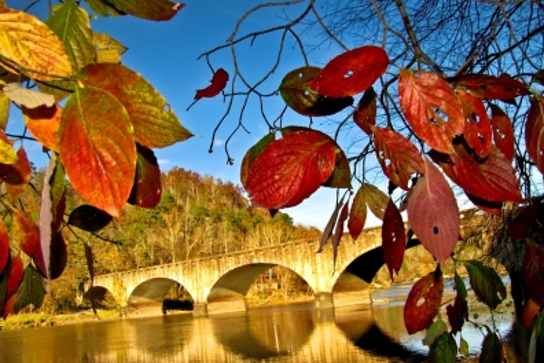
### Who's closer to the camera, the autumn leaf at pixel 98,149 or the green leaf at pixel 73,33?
autumn leaf

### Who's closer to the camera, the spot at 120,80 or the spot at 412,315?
spot at 120,80

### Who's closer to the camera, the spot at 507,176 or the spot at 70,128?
spot at 70,128

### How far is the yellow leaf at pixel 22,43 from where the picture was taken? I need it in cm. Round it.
68

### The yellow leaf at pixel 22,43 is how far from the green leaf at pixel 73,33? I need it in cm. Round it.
8

